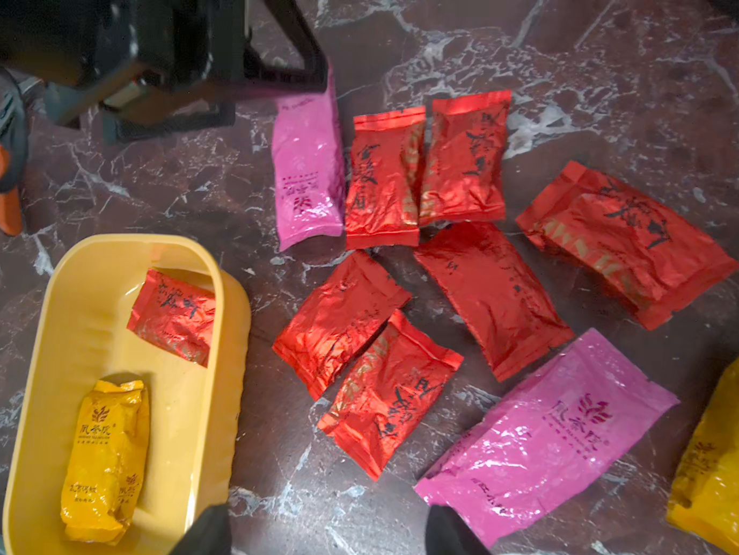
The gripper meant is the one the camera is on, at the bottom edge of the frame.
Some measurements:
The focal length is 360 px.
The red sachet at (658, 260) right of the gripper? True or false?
true

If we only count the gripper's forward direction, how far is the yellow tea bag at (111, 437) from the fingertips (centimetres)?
15.5 centimetres

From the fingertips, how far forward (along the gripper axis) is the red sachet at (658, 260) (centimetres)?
13.6 centimetres

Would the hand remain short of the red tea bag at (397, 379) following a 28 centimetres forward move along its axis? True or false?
false

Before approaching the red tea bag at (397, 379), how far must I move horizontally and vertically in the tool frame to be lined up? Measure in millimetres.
right: 45 millimetres / down: 52 millimetres

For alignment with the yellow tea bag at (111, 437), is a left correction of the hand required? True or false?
true

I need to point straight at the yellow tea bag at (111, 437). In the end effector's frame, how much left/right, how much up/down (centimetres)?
left: 17.4 centimetres / down: 12.2 centimetres

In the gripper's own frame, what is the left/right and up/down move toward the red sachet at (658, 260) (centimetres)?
right: 18.7 centimetres / up: 2.3 centimetres

